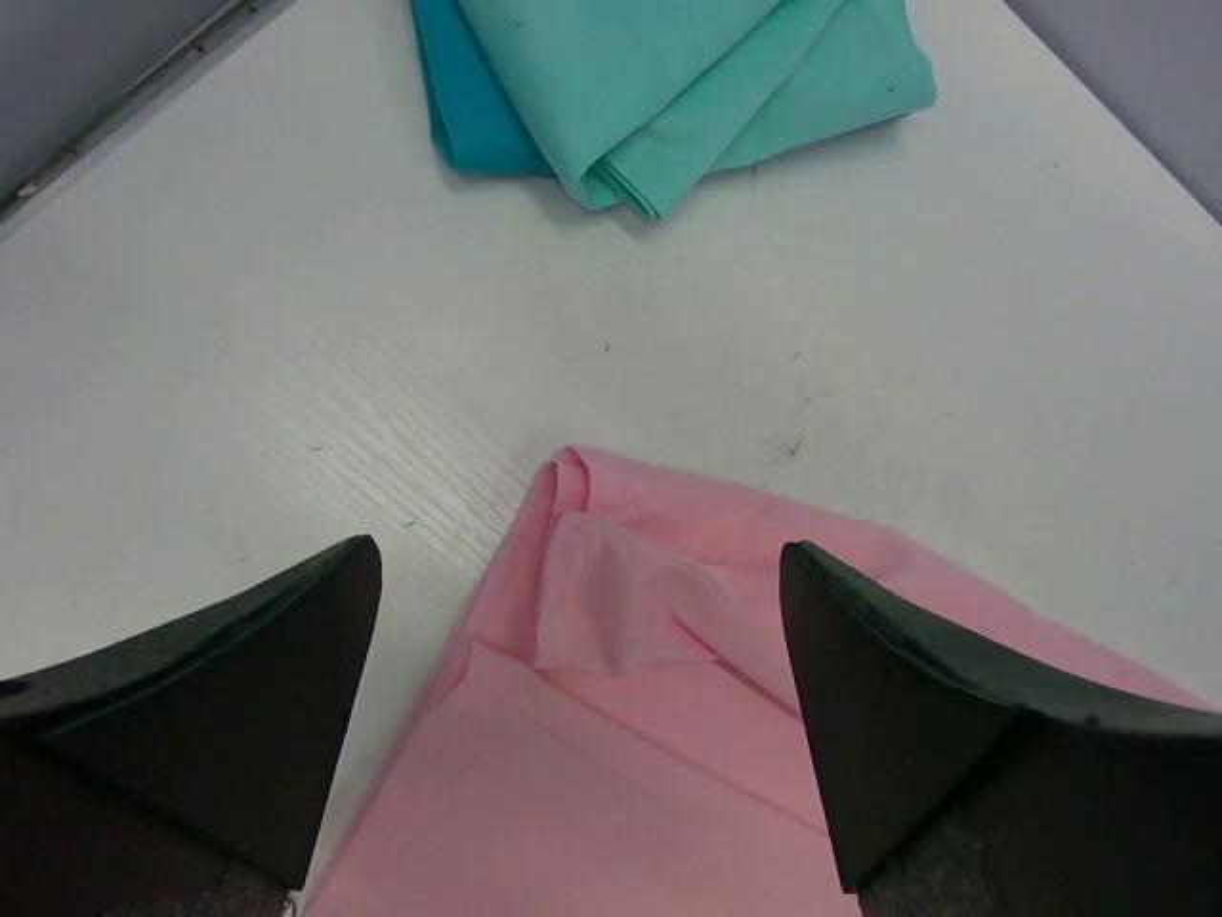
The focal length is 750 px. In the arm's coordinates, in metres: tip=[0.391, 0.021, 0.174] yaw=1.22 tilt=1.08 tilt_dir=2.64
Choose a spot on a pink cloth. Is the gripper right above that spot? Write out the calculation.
Pink cloth: pixel (600, 759)
Going straight down, the gripper lands at: (496, 575)
Gap right in the picture ≈ 0.043 m
Gap up in the picture ≈ -0.072 m
Picture right, in the arm's axes = (cos(yaw), sin(yaw)) = (cos(1.22), sin(1.22)) = (0.344, 0.939)
Picture up, in the arm's axes = (-sin(yaw), cos(yaw)) = (-0.939, 0.344)
Move = gap right × picture right + gap up × picture up = 0.043 × (0.344, 0.939) + (-0.072) × (-0.939, 0.344) = (0.082, 0.016) m
Target = tip + move = (0.391, 0.021) + (0.082, 0.016) = (0.473, 0.037) m
Distance to move = √(0.082² + 0.016²) = 0.084 m
Lined up (within 0.02 m)? 0.084 ≥ 0.02, so no
